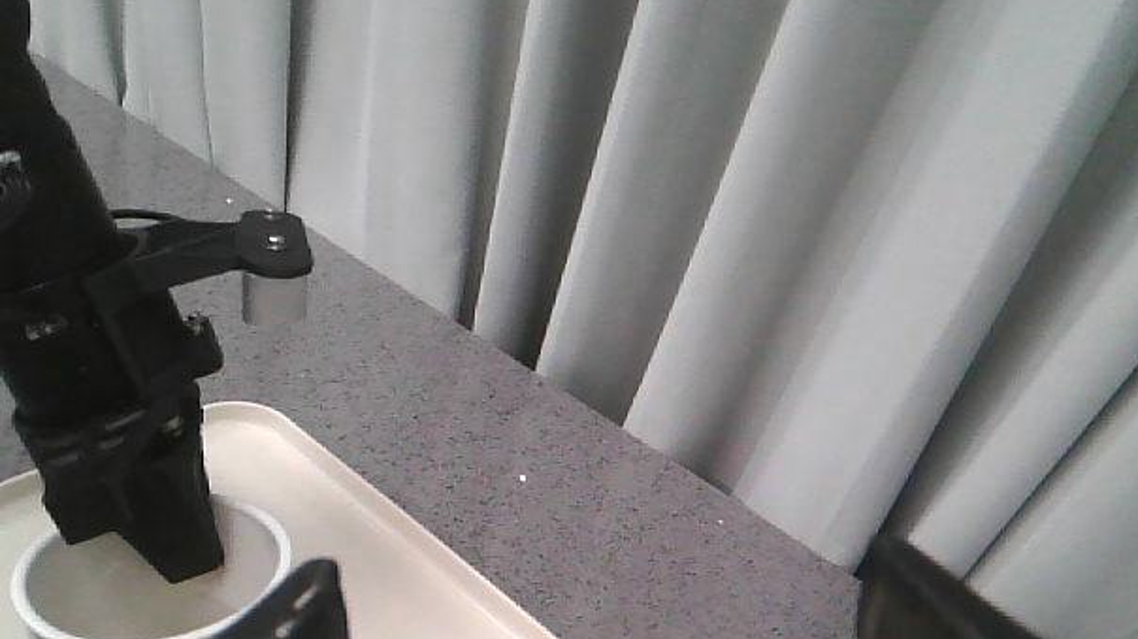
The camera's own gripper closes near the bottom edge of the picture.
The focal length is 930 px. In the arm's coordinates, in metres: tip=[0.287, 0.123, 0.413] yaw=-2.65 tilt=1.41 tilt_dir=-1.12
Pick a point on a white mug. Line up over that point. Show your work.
White mug: at (95, 606)
Spot straight below the gripper: below the image
Gap right in the image ≈ -0.157 m
Gap up in the image ≈ 0.193 m
Image right, in the arm's axes = (cos(yaw), sin(yaw)) = (cos(-2.65), sin(-2.65)) = (-0.882, -0.472)
Image up, in the arm's axes = (-sin(yaw), cos(yaw)) = (0.472, -0.882)
Move = gap right × image right + gap up × image up = -0.157 × (-0.882, -0.472) + 0.193 × (0.472, -0.882) = (0.230, -0.096) m
New position = tip + move = (0.287, 0.123) + (0.230, -0.096) = (0.517, 0.027) m
Distance to move = √(0.230² + (-0.096)²) = 0.249 m
Lined up already (within 0.02 m)? 0.249 ≥ 0.02, so no
